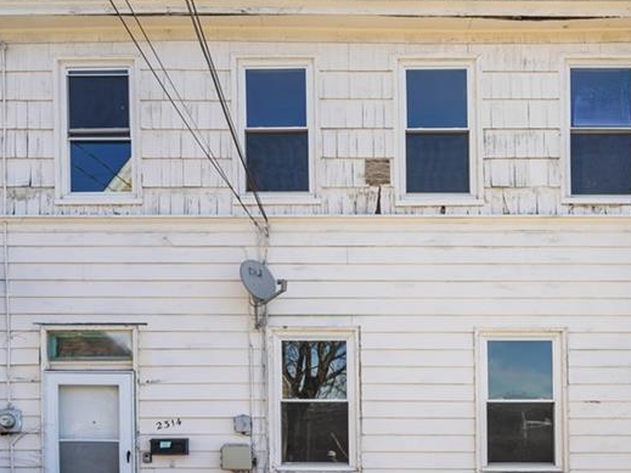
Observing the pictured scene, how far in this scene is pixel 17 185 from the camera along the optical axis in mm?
10371

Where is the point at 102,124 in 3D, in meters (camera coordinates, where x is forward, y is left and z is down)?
(10.51, 2.43, -1.28)

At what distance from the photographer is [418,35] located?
10229 mm

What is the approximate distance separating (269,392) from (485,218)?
10.2 ft

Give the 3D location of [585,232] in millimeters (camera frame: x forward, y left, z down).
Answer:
(10067, -3038, -41)

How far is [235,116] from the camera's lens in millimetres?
10355

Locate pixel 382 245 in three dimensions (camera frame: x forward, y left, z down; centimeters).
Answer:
(1018, -76, 9)

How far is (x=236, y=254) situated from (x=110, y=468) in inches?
109

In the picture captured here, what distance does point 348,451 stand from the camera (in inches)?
400

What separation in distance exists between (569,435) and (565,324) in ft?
4.04

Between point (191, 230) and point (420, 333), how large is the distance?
2809mm

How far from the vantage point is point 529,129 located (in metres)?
10.2

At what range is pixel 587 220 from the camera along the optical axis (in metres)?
10.0

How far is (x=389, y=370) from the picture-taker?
399 inches

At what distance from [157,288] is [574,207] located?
4772mm

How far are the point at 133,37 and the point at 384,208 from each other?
11.2 ft

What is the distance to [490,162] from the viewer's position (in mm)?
10183

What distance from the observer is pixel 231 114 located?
1029 cm
